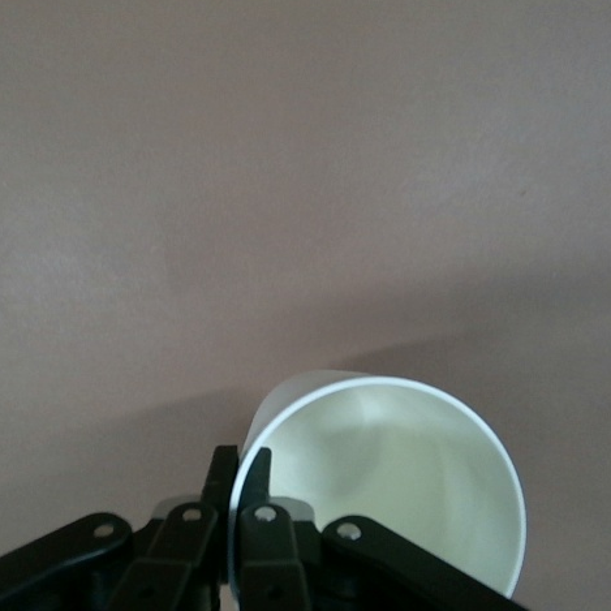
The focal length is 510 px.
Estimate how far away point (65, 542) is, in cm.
10.7
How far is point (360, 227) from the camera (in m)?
0.277
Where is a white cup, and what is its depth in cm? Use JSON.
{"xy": [386, 448], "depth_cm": 20.2}
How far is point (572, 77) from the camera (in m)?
0.281
